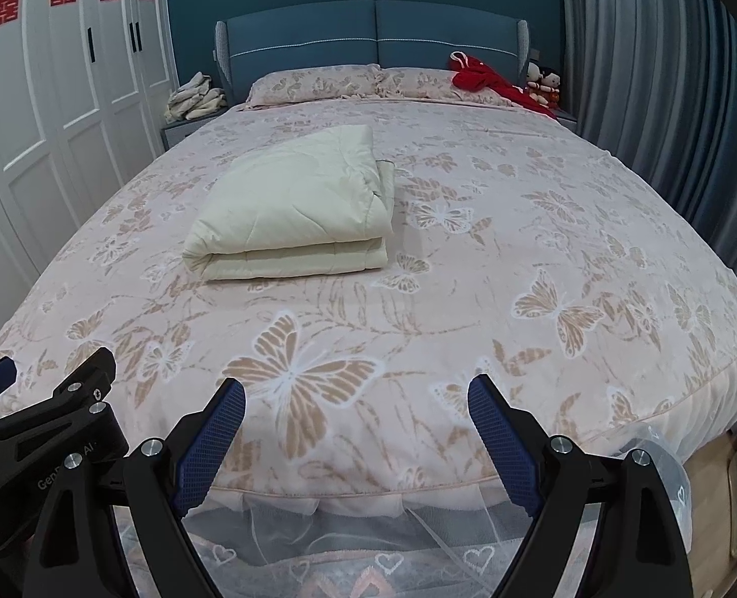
Q: Point (402, 114) is how far from the camera, in centimeters? Answer in a sentence.
A: Point (402, 114) sits about 104.3 centimeters away.
Q: From this vantage point, how far off is point (572, 115), in centimeters? Tell me briefly.
A: Estimated at 158.1 centimeters.
Q: Say how much deeper point (122, 261) sits than point (330, 445). (in centimeters) Tell me briefly.
A: About 18.7 centimeters further away.
